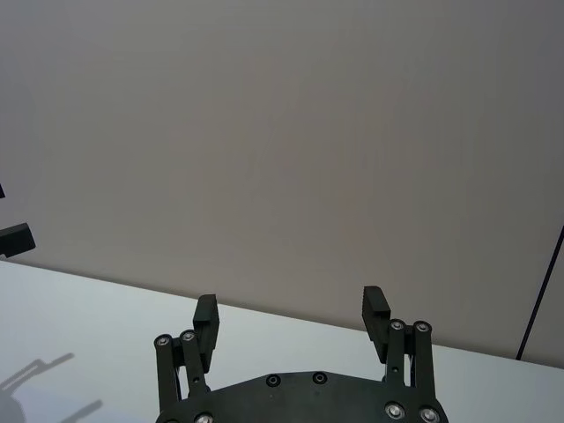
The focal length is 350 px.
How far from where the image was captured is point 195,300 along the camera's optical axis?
49.9 centimetres

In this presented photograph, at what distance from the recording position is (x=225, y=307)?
1.602ft

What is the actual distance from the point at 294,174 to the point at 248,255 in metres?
0.133

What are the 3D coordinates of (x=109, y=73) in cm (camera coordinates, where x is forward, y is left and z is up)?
(40.7, 20.3, 16.4)

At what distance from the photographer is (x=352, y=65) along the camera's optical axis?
1.087 feet

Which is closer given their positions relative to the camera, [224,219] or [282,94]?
[282,94]

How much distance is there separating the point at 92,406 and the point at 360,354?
29.6cm

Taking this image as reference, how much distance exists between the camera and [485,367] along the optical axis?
1.288 feet

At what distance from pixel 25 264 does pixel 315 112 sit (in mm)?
548

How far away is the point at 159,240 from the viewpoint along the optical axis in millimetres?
490

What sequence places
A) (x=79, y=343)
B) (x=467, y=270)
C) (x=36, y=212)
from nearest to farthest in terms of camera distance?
1. (x=467, y=270)
2. (x=79, y=343)
3. (x=36, y=212)

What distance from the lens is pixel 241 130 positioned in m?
0.391

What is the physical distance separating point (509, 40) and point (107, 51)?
0.409 m

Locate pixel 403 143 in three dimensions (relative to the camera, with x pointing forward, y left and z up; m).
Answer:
(0.347, -0.122, 0.069)

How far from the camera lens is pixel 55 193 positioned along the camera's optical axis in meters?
0.508

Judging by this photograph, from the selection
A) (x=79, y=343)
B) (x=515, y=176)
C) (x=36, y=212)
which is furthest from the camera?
(x=36, y=212)

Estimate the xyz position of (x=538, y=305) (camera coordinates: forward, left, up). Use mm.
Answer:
(375, -281, -102)

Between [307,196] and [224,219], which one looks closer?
[307,196]

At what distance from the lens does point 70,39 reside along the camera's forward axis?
402 millimetres

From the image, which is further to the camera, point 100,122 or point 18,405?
point 100,122

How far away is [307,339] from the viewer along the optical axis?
0.435 m

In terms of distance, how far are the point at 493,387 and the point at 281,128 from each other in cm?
36.2

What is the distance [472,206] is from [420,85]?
13.3cm
